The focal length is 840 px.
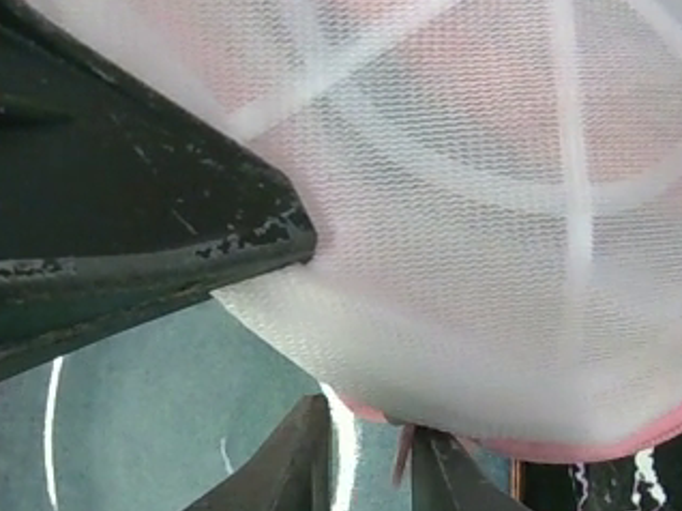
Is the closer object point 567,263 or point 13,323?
point 13,323

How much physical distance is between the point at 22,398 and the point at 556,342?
0.23 meters

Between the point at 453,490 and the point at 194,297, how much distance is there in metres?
0.04

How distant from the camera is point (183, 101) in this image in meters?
0.12

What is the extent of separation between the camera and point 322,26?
11.9 cm

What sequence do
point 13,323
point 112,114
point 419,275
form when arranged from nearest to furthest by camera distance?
point 13,323, point 112,114, point 419,275

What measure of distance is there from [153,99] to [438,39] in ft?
0.14

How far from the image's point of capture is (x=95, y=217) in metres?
0.10

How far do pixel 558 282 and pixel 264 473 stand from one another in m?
0.05

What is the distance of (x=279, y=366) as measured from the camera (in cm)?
26.1

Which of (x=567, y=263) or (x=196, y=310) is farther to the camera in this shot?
(x=196, y=310)

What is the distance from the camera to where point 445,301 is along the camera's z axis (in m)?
0.13

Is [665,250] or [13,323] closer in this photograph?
[13,323]

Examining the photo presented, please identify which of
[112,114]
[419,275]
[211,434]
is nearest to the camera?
[112,114]

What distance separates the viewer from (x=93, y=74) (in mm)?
105

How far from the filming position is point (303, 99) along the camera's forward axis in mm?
119

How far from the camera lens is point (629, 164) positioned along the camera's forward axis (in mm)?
132

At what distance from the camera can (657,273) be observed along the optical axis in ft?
0.44

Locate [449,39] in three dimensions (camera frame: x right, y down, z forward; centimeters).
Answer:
(1.6, -3.1, 12.5)

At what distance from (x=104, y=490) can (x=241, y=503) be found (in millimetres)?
205

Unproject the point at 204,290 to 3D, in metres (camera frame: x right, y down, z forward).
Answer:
(-0.017, 0.005, 0.107)

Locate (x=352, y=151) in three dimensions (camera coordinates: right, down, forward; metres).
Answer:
(0.002, -0.015, 0.121)
